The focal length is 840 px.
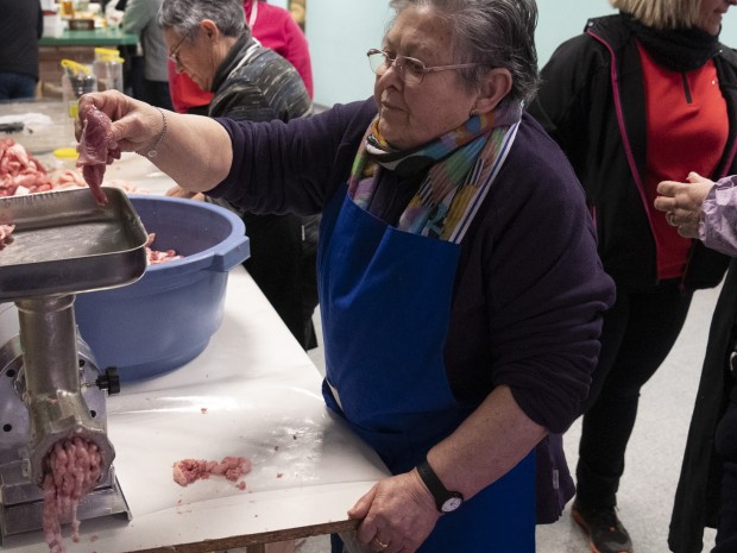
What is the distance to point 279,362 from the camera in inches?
60.5

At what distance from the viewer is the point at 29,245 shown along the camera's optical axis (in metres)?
1.03

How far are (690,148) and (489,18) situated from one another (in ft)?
3.76

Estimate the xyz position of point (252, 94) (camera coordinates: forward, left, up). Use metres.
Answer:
(2.09, 0.29, 0.46)

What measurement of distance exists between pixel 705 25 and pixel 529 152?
113 centimetres

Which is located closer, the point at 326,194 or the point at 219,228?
the point at 326,194

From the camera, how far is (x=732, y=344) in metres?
1.47

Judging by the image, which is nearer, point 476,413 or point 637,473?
point 476,413

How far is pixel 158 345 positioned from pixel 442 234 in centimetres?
54

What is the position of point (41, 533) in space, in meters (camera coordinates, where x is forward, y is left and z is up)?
(1.04, 0.42, -0.33)

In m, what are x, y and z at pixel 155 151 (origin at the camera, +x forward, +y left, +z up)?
(1.26, 0.33, 0.19)

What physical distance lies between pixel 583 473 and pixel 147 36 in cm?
379

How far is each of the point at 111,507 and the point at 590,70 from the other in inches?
61.6

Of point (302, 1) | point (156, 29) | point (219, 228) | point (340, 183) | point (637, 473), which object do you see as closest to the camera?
point (340, 183)

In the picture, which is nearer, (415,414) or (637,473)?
(415,414)

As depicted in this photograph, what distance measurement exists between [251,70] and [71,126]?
1.73 metres

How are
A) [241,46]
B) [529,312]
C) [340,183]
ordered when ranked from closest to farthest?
[529,312]
[340,183]
[241,46]

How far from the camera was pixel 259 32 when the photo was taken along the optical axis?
3443mm

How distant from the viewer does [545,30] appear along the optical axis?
6.43 meters

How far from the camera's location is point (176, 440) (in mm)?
1258

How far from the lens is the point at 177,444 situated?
4.10ft

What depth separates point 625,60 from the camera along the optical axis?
6.79 feet

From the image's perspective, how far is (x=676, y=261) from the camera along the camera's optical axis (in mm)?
2143
